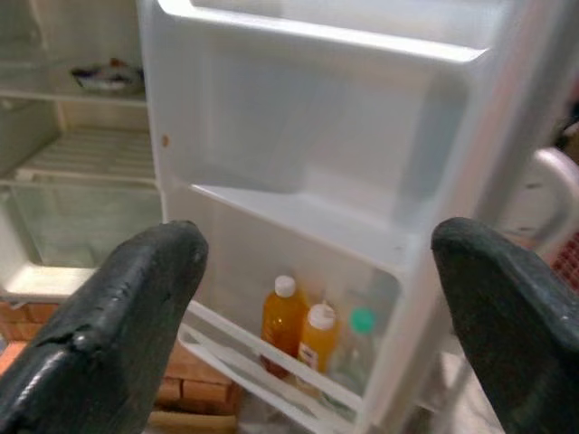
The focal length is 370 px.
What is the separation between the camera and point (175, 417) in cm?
80.9

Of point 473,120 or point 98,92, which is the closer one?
point 473,120

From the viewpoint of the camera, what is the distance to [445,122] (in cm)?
30.0

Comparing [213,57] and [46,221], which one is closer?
[213,57]

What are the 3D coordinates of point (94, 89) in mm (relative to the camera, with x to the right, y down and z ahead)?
(-352, -223, 664)

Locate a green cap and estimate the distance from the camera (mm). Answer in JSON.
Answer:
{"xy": [362, 320], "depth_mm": 473}

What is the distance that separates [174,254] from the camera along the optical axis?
0.267 feet

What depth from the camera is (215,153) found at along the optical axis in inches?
18.99

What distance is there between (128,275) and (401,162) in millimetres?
322

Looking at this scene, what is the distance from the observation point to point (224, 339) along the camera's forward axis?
1.956 feet

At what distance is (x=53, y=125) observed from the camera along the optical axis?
2.972ft

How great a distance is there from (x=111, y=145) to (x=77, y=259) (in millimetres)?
282

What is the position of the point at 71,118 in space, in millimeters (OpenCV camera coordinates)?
(-556, -238, 934)

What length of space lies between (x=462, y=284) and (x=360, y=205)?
1.084 ft

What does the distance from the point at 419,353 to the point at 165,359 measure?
389 mm

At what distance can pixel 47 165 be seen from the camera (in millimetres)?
770

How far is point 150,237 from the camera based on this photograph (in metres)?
0.079

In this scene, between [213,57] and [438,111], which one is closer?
[438,111]
